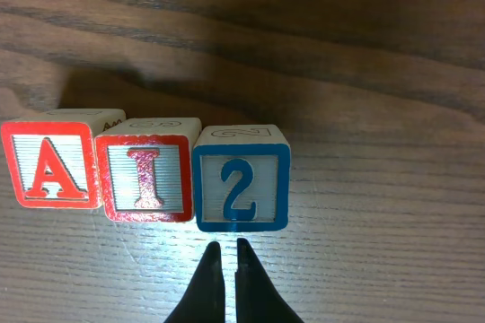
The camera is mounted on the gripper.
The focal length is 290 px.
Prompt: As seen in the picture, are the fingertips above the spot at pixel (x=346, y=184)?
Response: No.

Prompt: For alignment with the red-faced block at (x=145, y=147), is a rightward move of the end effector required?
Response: No.

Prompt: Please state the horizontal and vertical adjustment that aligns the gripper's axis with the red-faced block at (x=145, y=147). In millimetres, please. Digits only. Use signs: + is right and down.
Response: (-23, -38)

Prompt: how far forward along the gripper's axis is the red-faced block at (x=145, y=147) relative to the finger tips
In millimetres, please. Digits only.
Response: 10

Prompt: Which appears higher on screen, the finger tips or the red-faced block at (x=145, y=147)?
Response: The red-faced block at (x=145, y=147).

